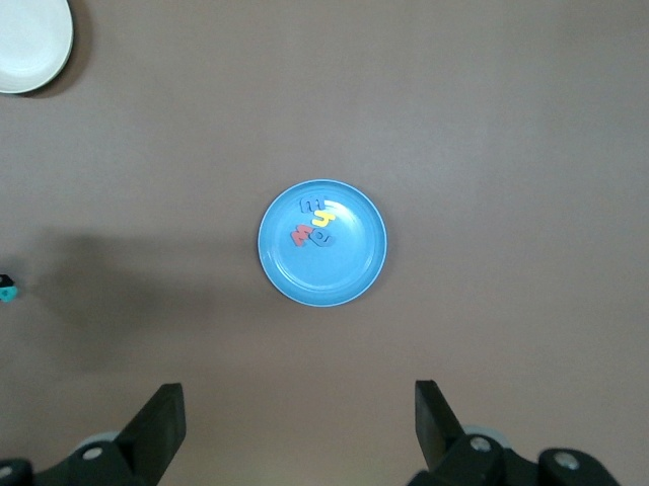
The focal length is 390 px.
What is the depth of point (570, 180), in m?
0.60
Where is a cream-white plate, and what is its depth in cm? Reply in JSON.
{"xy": [37, 29], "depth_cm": 58.7}
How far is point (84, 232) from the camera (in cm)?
63.3
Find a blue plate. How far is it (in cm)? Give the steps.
Location: (322, 237)
Opposite edges: (259, 243), (386, 243)
Apparent size = 386 - 259 = 127 px
Real size ≈ 19.7 cm
Distance from the camera = focal length × real size / apparent size = 390 × 19.7 / 127 = 60.5 cm
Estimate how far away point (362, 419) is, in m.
0.66
